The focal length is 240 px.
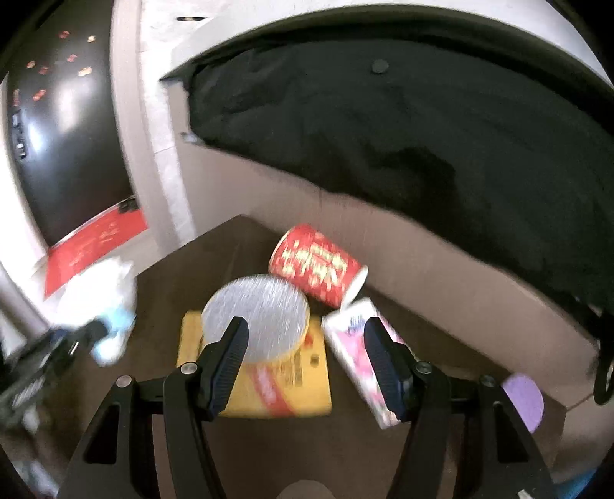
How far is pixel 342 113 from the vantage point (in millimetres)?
177

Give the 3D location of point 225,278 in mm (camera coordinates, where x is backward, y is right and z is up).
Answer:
(-287, -102, -25)

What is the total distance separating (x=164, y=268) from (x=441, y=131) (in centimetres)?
36.4

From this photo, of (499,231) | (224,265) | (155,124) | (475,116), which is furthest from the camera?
(155,124)

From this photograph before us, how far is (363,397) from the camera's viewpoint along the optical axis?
0.180 meters

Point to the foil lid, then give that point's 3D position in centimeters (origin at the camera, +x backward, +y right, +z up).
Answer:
[257,311], at (-23.2, -4.9, -5.3)

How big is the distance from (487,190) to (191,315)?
0.977 ft

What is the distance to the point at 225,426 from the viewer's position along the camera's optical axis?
15.8 centimetres

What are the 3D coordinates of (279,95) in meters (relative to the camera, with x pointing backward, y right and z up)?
(-0.211, -0.028, 0.177)

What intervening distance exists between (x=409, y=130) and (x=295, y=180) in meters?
0.167

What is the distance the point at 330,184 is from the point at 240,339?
0.593 ft

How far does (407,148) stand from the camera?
0.154m

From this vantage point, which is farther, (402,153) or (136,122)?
(136,122)

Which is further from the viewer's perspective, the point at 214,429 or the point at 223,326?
the point at 223,326

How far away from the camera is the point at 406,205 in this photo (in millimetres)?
187

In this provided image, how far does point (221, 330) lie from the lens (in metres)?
0.209

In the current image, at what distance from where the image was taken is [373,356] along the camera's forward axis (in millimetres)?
96

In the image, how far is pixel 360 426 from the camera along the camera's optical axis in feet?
0.525
